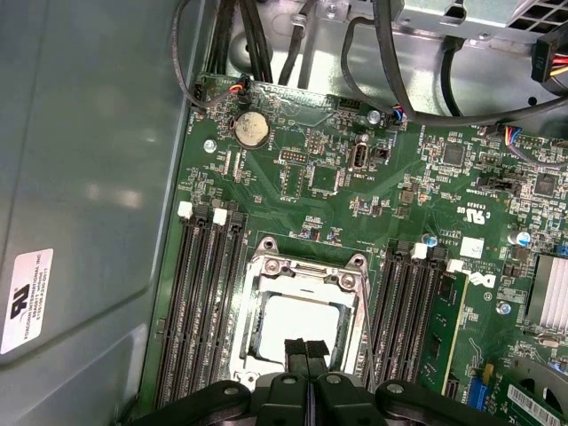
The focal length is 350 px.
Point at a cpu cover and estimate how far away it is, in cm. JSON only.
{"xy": [306, 265], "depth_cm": 21.0}
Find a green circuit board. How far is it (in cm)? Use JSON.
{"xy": [337, 177], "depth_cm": 21.3}
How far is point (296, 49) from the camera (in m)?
0.226
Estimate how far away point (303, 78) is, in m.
0.227
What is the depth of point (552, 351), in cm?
21.3
